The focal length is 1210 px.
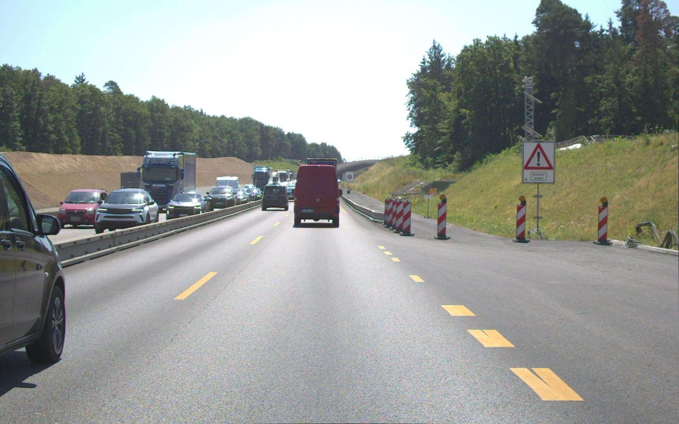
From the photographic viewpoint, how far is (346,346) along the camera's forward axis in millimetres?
11920

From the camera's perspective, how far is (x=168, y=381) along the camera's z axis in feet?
32.0

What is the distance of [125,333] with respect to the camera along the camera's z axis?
13.0m

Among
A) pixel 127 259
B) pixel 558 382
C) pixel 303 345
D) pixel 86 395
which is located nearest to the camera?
pixel 86 395

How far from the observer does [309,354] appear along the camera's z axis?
11535mm

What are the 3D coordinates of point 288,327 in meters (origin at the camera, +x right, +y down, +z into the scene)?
(-0.55, 1.34, 13.67)

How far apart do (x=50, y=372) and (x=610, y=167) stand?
163 feet

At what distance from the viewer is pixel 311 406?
28.2ft

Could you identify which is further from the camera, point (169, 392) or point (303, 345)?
point (303, 345)

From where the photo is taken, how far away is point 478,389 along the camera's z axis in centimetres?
975

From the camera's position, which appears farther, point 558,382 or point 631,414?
point 558,382

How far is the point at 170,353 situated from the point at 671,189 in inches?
1340

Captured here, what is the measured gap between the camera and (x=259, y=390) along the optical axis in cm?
933

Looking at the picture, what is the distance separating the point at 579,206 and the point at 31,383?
45.2 m

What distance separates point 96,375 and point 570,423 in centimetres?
401

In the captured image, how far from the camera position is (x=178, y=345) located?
471 inches

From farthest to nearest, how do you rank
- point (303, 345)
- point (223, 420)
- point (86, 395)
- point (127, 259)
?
point (127, 259) > point (303, 345) > point (86, 395) > point (223, 420)

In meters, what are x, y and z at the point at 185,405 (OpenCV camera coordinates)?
(-1.09, 1.41, 8.69)

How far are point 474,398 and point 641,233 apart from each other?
3066 centimetres

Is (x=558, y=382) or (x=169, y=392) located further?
(x=558, y=382)

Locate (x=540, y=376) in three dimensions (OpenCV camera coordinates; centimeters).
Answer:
(170, 141, 1016)

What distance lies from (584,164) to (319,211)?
799 inches

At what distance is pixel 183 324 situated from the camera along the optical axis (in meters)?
13.9
